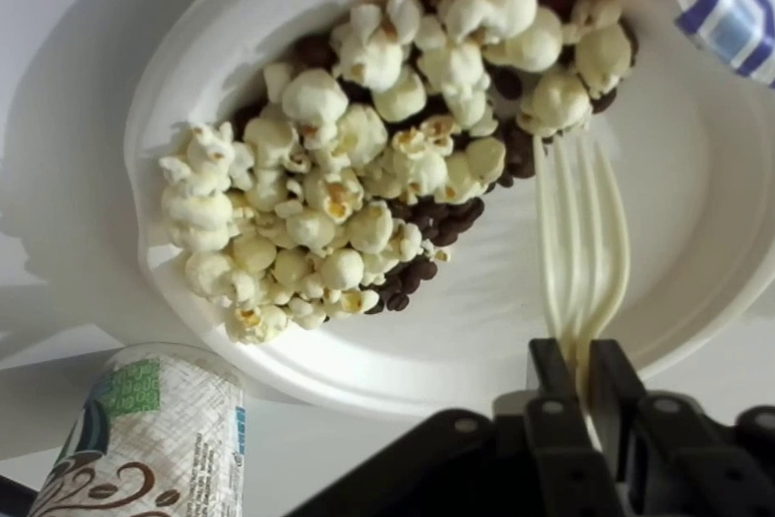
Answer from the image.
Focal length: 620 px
Input: The paper cup located at (114, 498) to the popcorn located at (319, 221), how far?
Output: 12.2 cm
Input: Give me the longest visible dimension of the cream plastic fork.
Output: 5.9 cm
Input: Hey, how wide's the cream plastic fork?
Output: 2.4 cm
Input: What's the distance to the popcorn from the camera position?
Output: 18.1 cm
